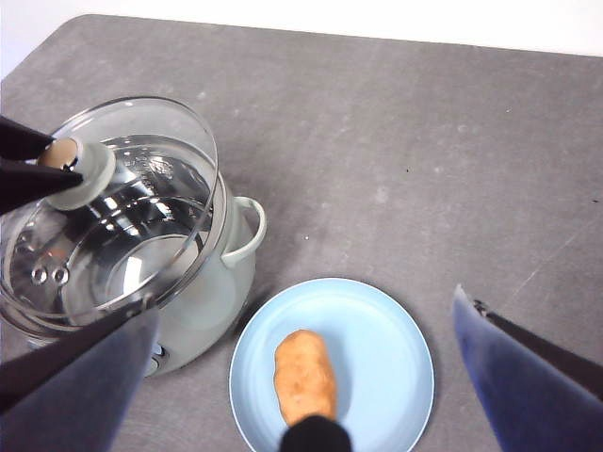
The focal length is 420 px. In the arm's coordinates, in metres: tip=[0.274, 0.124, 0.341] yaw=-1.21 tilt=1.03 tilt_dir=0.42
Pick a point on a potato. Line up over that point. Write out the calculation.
Potato: pixel (305, 375)
Where the gripper would land: below the image
Gap right in the image ≈ -0.026 m
Gap up in the image ≈ 0.069 m
Image right, in the arm's axes = (cos(yaw), sin(yaw)) = (cos(-1.21), sin(-1.21)) = (0.353, -0.936)
Image up, in the arm's axes = (-sin(yaw), cos(yaw)) = (0.936, 0.353)
Move = gap right · image right + gap up · image up = -0.026 · (0.353, -0.936) + 0.069 · (0.936, 0.353) = (0.055, 0.049) m
New position = tip + move = (0.274, 0.124) + (0.055, 0.049) = (0.329, 0.173) m
Distance to move = √(0.055² + 0.049²) = 0.074 m
Lined up to begin with (within 0.02 m)? 0.074 ≥ 0.02, so no
